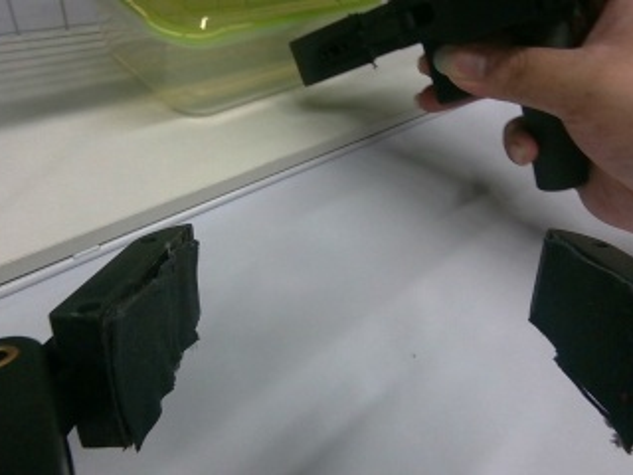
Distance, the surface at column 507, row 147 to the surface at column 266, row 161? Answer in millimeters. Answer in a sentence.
The real-world distance between the surface at column 507, row 147 and the surface at column 266, row 161 is approximately 115 millimeters.

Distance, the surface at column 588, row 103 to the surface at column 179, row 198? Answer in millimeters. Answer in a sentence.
The real-world distance between the surface at column 588, row 103 and the surface at column 179, row 198 is approximately 164 millimeters.

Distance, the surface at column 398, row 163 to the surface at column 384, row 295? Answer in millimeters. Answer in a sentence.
The real-world distance between the surface at column 398, row 163 and the surface at column 384, row 295 is approximately 99 millimeters.

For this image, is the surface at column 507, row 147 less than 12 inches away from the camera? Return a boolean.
True

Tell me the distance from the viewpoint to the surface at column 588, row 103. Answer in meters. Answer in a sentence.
The estimated depth of the surface at column 588, row 103 from the camera is 0.151 meters.

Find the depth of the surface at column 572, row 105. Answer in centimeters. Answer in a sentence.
The surface at column 572, row 105 has a depth from the camera of 15.4 centimeters.

